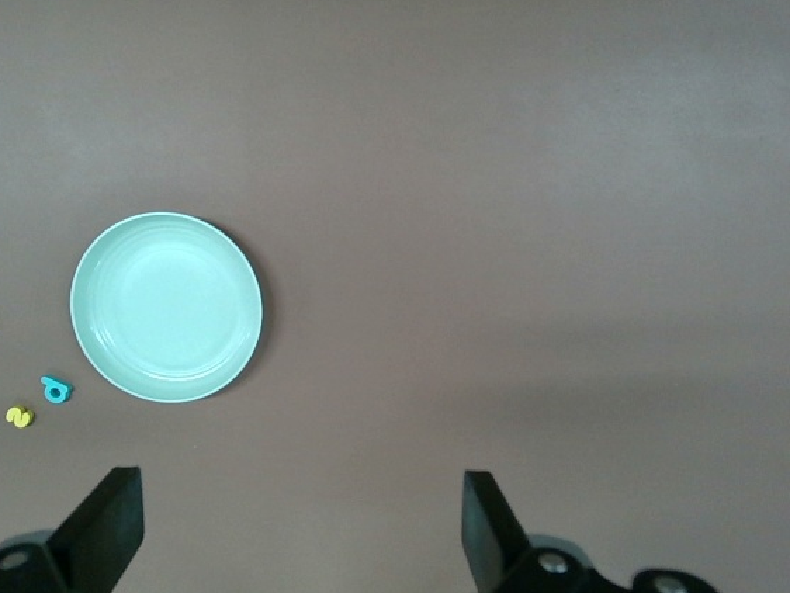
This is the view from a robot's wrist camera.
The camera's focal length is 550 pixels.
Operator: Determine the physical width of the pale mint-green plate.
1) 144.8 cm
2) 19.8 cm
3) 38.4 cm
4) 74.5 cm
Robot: 2)
